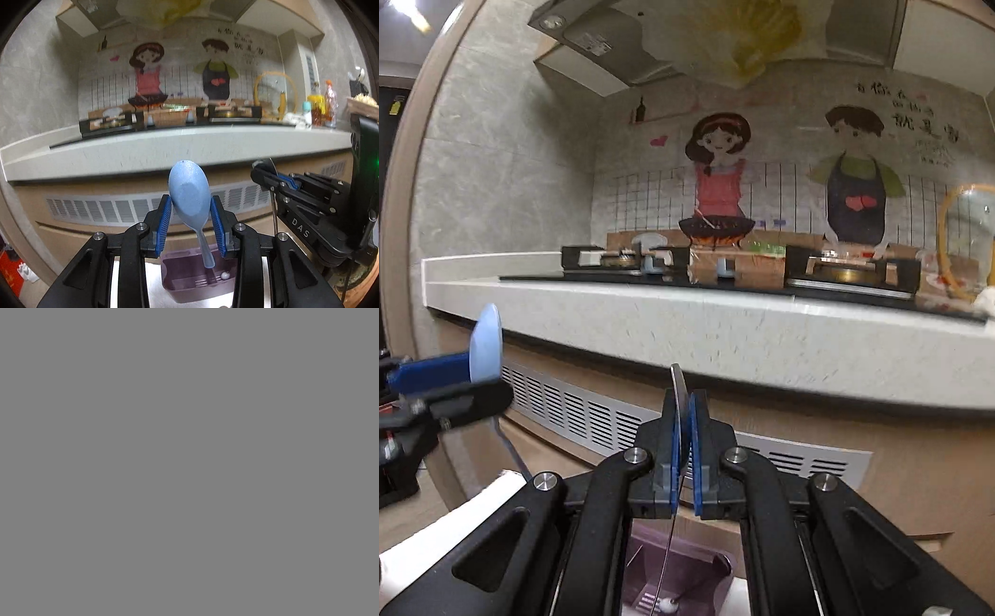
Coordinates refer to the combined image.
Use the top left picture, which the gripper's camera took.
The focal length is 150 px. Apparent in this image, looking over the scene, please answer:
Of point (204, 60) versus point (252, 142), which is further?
point (204, 60)

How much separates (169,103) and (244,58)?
56.2 cm

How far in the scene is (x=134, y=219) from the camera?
0.881ft

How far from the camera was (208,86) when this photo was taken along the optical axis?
0.745m

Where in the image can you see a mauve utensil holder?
(189, 279)

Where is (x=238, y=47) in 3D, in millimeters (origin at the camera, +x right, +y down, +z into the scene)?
(302, -713, 677)

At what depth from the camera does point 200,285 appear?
22.7 centimetres

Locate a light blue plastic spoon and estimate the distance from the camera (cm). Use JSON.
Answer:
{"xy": [189, 192], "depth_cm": 11.3}

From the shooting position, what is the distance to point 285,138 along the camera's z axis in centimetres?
23.7

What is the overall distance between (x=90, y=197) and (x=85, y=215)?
6.1 cm

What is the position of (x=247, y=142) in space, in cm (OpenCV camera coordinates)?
(9.5, -2.8, 22.8)

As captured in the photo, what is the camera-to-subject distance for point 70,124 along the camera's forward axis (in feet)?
1.951

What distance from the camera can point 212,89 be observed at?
2.465ft

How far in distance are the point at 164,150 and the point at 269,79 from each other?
37.43 inches

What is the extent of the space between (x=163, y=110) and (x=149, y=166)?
597 millimetres

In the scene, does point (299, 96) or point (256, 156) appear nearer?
point (256, 156)

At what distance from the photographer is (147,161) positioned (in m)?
0.214

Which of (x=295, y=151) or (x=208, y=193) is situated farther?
(x=295, y=151)

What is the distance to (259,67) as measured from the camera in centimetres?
73.3
